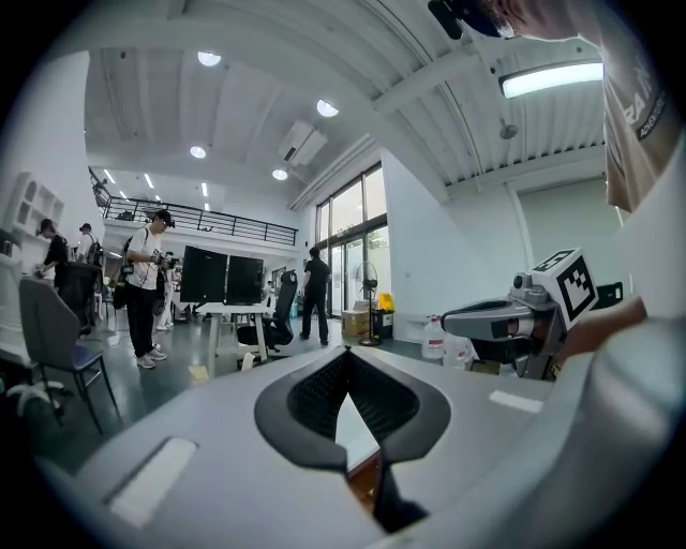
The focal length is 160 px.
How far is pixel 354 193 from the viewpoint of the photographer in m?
4.736

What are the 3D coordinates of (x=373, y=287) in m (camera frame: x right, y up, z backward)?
(0.478, -0.306, -2.737)

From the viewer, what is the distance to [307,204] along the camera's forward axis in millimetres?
6291

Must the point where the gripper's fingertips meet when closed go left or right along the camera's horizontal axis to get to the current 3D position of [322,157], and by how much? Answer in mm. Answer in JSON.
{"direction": "left", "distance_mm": 795}

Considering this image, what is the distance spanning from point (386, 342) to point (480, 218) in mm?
2518

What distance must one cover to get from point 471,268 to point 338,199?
462.3 centimetres

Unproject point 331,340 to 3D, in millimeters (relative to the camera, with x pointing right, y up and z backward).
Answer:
(-252, -1265, -2749)

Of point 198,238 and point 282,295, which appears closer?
point 282,295

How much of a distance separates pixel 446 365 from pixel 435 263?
1596 millimetres

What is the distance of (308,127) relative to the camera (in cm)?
339.2

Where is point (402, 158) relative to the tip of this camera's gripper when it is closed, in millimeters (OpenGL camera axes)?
(630, 1318, -1438)

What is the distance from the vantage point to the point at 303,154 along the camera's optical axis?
4.307m

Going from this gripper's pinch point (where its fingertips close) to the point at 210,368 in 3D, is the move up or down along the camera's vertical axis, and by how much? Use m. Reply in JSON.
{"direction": "down", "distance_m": 0.680}

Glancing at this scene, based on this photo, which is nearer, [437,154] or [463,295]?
[437,154]

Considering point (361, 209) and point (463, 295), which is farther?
point (361, 209)

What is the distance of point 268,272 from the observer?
7112 mm

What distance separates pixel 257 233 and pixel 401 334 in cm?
591.4

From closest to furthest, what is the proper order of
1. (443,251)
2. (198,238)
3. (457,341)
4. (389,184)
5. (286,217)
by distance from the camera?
(457,341) → (443,251) → (389,184) → (198,238) → (286,217)

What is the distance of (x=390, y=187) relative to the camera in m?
3.299

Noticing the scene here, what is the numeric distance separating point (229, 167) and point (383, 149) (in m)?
5.426

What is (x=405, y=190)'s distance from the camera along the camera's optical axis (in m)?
3.005

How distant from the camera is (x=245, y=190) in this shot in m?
5.279

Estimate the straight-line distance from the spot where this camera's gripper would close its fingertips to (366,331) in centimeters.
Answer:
316.0

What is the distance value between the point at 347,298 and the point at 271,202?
198.94 inches

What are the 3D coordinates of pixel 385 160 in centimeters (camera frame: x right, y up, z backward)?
(97.3, 271.2, -346.7)

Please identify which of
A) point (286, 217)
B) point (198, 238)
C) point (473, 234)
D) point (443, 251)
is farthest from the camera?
point (286, 217)

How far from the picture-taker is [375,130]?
3.941ft
